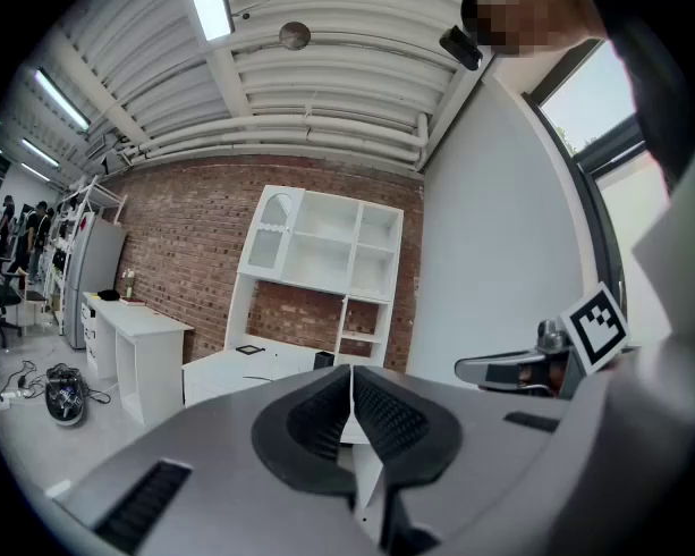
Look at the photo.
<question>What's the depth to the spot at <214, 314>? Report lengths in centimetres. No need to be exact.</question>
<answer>The spot at <214, 314> sits about 125 centimetres away.</answer>
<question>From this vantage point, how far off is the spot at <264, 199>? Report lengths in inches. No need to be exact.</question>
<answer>Depth: 43 inches.</answer>
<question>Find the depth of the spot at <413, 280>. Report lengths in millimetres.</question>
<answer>About 1410 millimetres.</answer>
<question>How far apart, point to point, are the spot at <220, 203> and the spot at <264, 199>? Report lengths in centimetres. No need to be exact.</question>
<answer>Roughly 77 centimetres.</answer>
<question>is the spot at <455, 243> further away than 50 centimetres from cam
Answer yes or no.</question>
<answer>yes</answer>
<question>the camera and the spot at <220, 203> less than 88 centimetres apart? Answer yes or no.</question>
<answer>no</answer>
